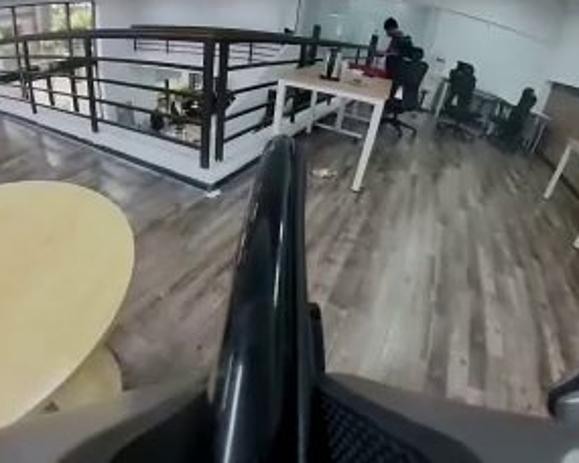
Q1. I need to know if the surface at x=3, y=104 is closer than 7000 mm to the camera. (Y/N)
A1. Y

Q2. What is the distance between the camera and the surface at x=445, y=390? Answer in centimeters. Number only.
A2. 109.7

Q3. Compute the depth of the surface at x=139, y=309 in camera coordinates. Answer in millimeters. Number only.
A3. 1173

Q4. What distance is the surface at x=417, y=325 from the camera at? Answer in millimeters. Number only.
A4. 1365

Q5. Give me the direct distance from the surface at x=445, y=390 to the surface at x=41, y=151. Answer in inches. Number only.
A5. 130.6

